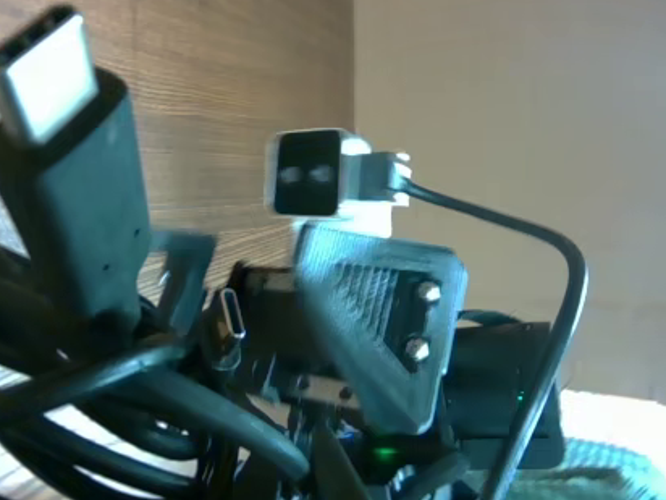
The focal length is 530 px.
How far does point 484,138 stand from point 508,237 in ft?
0.479

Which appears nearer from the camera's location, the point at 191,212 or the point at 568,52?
the point at 191,212

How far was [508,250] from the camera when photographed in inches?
30.68

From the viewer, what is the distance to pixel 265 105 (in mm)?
565

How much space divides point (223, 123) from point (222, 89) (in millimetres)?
31

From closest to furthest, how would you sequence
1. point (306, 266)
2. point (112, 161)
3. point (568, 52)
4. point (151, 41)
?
point (112, 161)
point (306, 266)
point (151, 41)
point (568, 52)

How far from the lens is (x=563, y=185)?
0.736 m

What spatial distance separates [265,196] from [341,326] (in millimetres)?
437

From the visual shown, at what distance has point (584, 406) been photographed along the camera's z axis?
0.791 meters

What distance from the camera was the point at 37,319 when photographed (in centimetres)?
9.5

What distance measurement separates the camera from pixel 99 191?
0.298ft

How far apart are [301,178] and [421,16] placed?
621 millimetres

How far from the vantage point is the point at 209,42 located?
0.468 metres

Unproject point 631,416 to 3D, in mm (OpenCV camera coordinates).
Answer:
(431, 242, 773)

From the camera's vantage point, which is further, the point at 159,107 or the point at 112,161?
the point at 159,107

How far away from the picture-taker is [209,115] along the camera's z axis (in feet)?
1.554

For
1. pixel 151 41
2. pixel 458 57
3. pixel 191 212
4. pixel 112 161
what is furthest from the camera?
pixel 458 57

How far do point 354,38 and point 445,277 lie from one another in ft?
2.330

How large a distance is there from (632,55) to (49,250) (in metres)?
0.769

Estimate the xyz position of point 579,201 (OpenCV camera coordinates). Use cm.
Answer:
(33.4, -6.6, 73.3)

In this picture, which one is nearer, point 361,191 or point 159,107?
point 361,191

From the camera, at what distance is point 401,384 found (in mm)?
156

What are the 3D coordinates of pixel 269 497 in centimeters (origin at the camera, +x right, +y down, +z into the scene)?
(-0.8, 3.1, 6.5)
